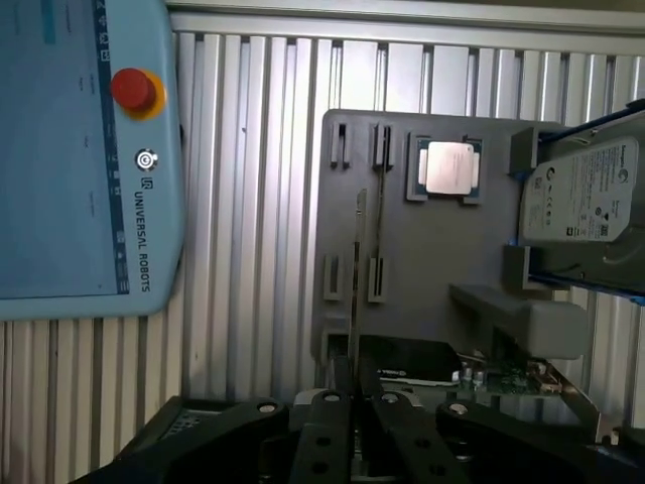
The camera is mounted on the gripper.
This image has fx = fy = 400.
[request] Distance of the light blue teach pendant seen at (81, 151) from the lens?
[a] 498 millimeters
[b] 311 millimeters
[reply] b
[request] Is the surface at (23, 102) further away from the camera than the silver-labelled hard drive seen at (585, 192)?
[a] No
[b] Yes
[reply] b
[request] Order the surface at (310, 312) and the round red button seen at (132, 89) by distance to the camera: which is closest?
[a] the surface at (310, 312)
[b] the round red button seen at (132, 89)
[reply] b
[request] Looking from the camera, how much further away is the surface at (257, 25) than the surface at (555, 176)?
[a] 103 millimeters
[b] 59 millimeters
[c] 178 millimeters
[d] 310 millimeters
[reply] b
